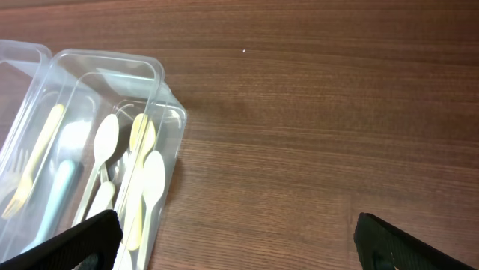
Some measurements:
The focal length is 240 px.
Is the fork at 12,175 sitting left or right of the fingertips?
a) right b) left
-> b)
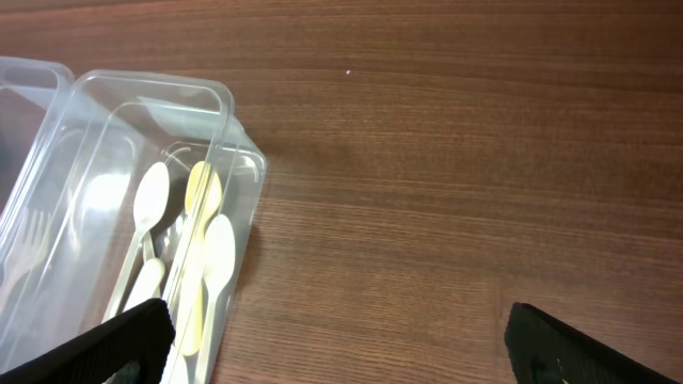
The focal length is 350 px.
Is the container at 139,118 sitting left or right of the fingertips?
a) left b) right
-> a)
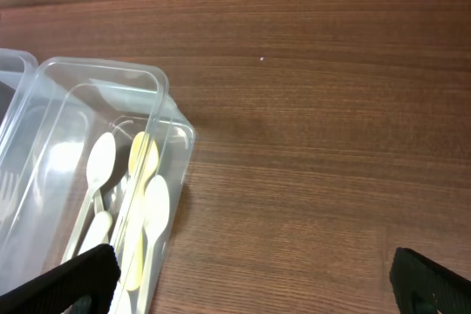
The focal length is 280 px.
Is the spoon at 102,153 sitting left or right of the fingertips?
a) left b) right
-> a)
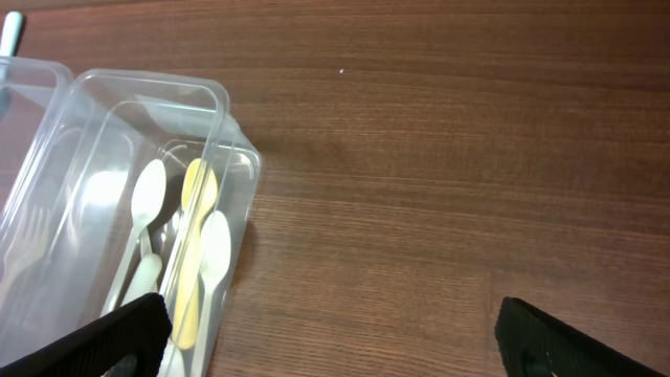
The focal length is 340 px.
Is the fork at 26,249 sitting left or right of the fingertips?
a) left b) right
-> a)
